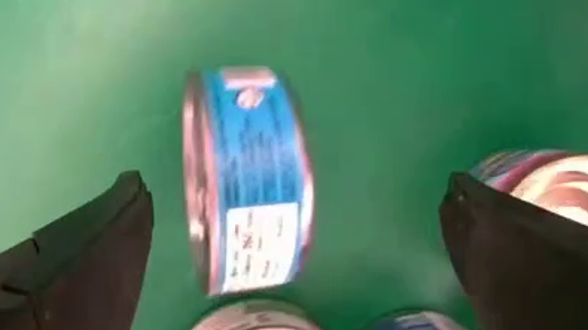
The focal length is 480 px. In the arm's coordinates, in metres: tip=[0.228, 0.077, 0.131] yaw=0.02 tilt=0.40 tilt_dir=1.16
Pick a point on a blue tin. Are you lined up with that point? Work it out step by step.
Blue tin: at (247, 179)
Going straight down, the gripper lands at: (264, 180)
Error right in the picture ≈ -0.005 m
Error up in the picture ≈ 0.001 m
Picture right, in the arm's axes = (cos(yaw), sin(yaw)) = (cos(0.02), sin(0.02)) = (1.000, 0.020)
Picture up, in the arm's axes = (-sin(yaw), cos(yaw)) = (-0.020, 1.000)
Move = error right × picture right + error up × picture up = -0.005 × (1.000, 0.020) + 0.001 × (-0.020, 1.000) = (-0.005, 0.001) m
Goal = tip + move = (0.228, 0.077) + (-0.005, 0.001) = (0.223, 0.078) m
Length of the move = √((-0.005)² + 0.001²) = 0.005 m
Lined up (within 0.02 m)? 0.005 < 0.02, so yes
